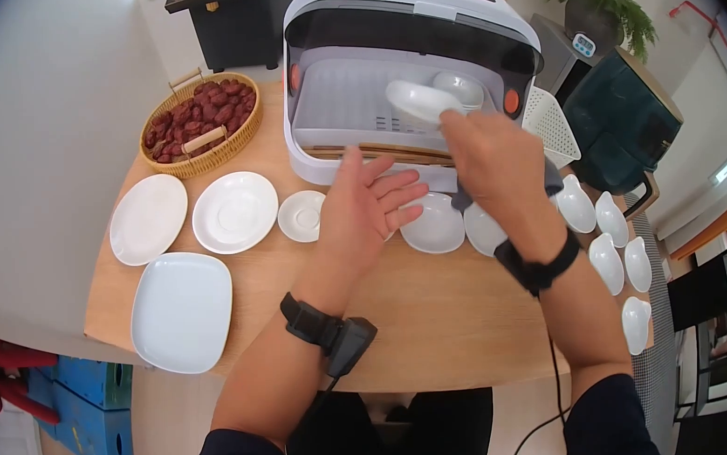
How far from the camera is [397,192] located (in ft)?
1.147

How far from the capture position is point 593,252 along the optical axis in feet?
1.302

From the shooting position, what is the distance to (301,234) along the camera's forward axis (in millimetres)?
398

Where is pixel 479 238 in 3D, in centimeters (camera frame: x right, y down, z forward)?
(17.3, 1.4, 40.0)

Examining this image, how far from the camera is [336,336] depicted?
287 mm

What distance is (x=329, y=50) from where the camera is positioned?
506 mm

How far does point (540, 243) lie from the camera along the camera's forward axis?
0.240 metres

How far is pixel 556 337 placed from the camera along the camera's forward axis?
0.266 meters

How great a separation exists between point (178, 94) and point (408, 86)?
52.9 centimetres

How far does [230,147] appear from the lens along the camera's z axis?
454 mm

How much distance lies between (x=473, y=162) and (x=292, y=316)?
235 millimetres

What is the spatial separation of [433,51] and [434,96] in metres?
0.222

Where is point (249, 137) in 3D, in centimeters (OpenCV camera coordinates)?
(-20.9, -17.0, 48.2)

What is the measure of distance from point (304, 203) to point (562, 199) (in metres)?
0.471

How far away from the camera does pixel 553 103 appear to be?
1.602 feet

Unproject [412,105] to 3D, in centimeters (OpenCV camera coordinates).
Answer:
(6.1, -15.3, 33.0)

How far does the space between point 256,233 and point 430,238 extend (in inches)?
9.75
